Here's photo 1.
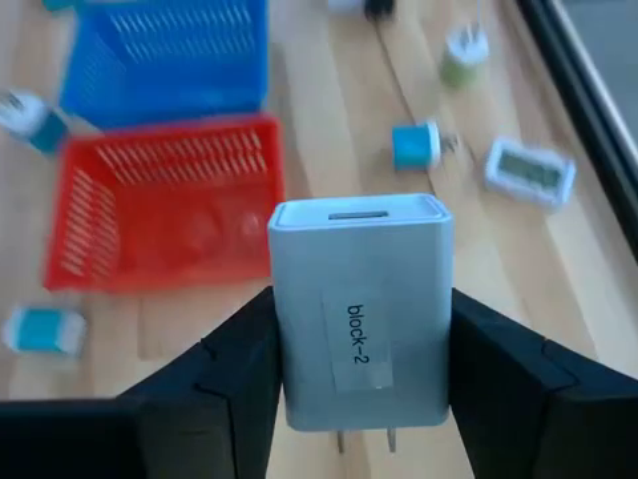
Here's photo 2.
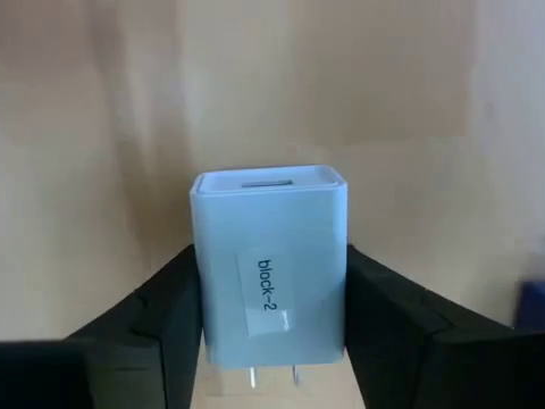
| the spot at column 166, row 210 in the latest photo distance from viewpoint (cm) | 11.3 |
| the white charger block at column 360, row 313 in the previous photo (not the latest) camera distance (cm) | 8.8 |
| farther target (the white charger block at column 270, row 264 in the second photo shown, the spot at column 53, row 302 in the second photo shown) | spot at column 53, row 302 in the second photo shown |
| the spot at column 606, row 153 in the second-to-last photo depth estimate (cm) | 32.9 |
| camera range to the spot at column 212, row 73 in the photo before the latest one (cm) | 39.7 |
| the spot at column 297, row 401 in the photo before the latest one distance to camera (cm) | 9.6 |
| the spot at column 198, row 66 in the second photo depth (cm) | 10.1 |
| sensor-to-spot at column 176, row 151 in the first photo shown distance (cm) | 31.8 |
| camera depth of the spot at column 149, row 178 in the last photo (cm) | 11.0 |
